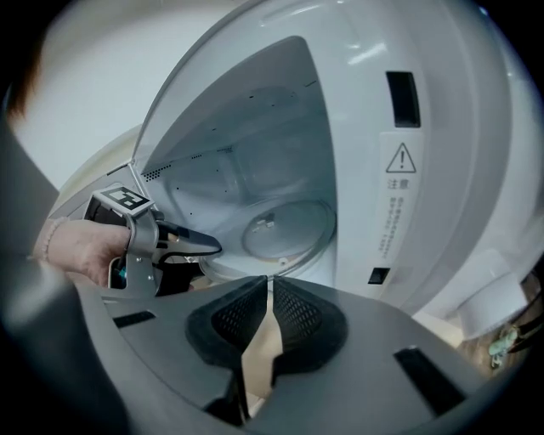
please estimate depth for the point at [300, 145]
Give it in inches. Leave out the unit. 10.7
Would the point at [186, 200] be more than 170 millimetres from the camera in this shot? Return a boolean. True
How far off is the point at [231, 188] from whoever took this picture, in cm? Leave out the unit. 37.7
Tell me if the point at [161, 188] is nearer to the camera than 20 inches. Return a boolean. True
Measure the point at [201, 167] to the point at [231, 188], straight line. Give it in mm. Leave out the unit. 111
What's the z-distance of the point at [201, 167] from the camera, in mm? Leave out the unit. 284
